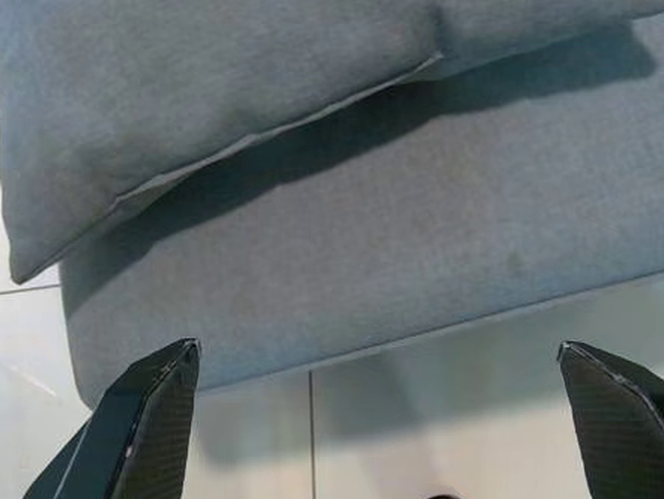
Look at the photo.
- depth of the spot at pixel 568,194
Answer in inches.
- The z-distance from the camera to the spot at pixel 568,194 is 13.6in.
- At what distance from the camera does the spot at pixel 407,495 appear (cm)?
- The z-distance from the camera to the spot at pixel 407,495 is 69.2cm.
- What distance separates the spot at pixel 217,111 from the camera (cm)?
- From the lens, the spot at pixel 217,111 is about 33.5cm away.
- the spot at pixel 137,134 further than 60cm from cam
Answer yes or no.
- No.
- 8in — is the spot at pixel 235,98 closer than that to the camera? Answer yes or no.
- No.
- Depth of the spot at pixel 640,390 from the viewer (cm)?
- The spot at pixel 640,390 lies at roughly 8.6cm from the camera.
